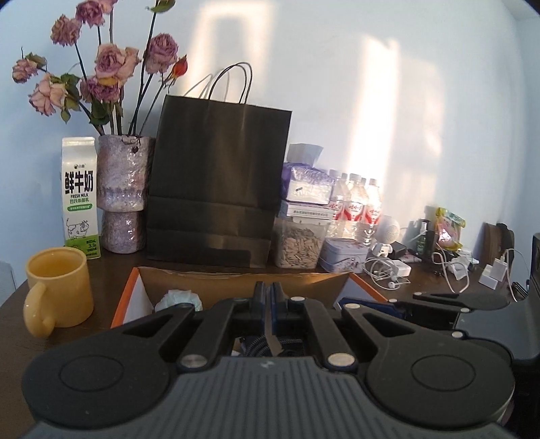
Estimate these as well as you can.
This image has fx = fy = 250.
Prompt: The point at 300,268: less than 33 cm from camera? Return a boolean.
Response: false

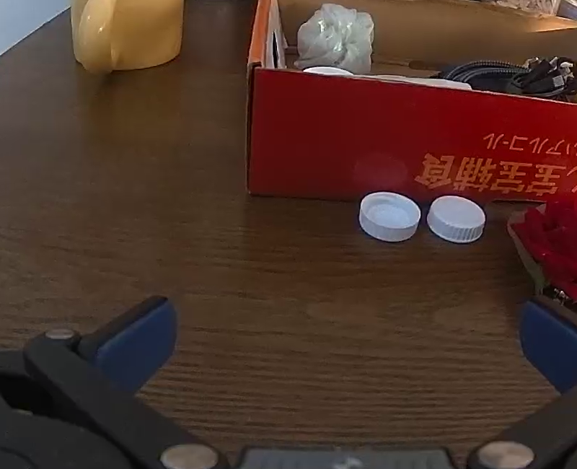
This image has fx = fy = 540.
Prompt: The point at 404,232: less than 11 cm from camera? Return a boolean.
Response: false

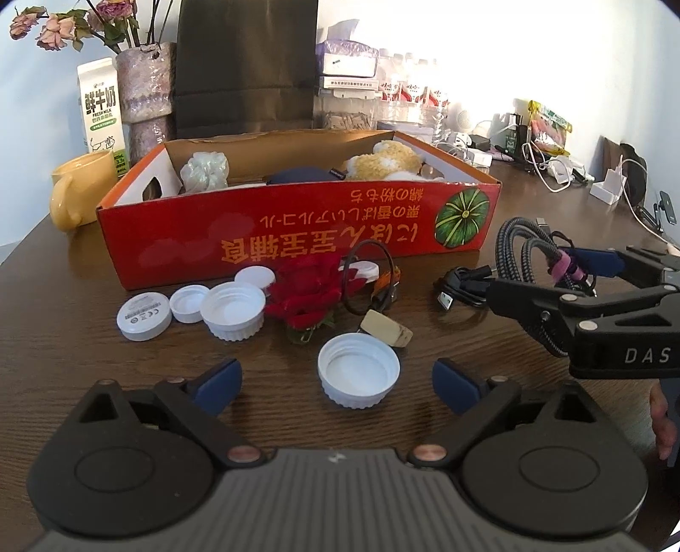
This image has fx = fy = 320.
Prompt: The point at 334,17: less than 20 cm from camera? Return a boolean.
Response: false

